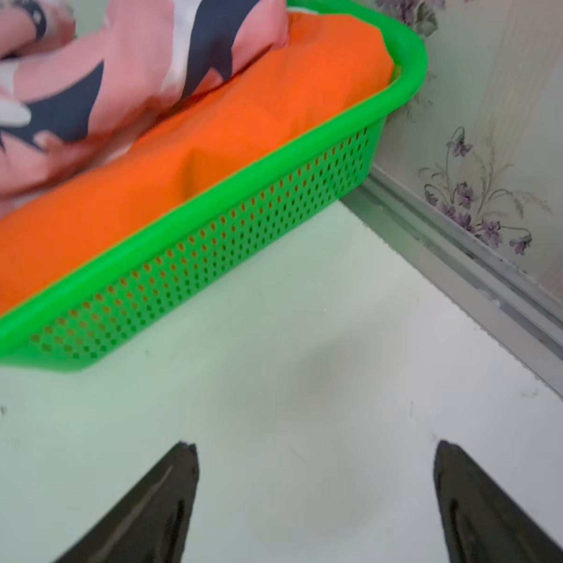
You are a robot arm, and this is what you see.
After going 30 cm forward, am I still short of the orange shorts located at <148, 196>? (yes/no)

No.

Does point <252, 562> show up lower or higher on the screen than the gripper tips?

Point <252, 562> is lower in the frame.

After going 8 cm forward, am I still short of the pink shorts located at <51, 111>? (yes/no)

Yes.

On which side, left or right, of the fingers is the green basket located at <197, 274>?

I'm going with left.

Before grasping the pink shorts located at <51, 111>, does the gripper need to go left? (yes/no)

Yes.

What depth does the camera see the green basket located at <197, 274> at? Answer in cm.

It's 22.3 cm away.

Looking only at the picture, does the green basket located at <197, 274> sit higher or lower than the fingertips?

The green basket located at <197, 274> is higher in the picture.

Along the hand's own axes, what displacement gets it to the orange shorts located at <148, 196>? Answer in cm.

It's 9.4 cm to the left, 4.7 cm up and 12.2 cm forward.

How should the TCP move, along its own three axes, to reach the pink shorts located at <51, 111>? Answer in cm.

In the end effector's own frame, reaching the pink shorts located at <51, 111> takes a move of 14.6 cm to the left, 8.8 cm up and 13.5 cm forward.

